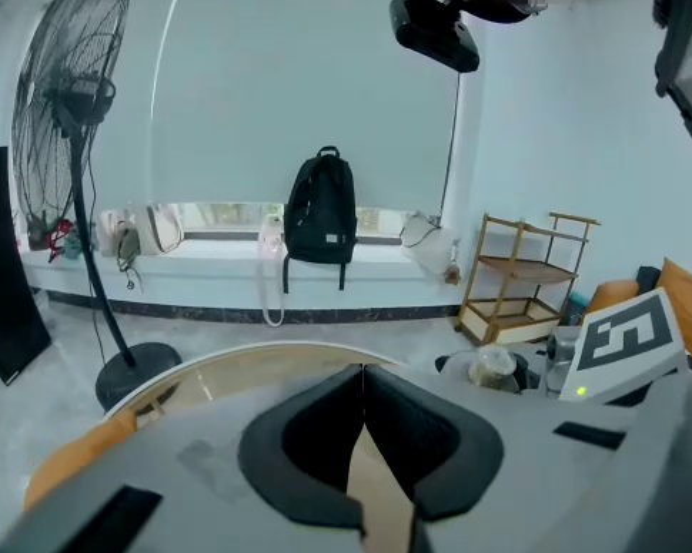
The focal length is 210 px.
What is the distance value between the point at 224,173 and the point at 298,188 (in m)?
0.405

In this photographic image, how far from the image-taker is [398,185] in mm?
1050

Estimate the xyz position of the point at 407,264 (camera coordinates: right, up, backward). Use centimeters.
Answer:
(30.3, 5.8, -103.5)

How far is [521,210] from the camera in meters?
0.999

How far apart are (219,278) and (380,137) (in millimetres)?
1038

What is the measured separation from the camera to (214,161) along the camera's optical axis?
870 millimetres

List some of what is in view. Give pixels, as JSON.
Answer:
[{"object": "container", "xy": [492, 362]}]

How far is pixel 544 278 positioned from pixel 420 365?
72.5cm

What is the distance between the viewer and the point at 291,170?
3.098 feet

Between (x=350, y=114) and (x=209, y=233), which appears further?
(x=209, y=233)

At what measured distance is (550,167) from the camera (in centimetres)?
90.2

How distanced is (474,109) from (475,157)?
0.877 feet

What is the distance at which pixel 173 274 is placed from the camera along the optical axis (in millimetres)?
901

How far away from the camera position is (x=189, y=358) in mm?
807

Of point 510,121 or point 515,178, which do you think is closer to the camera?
point 510,121

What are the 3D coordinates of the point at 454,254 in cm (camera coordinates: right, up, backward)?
(55.8, 11.0, -102.7)

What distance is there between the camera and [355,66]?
75.7cm
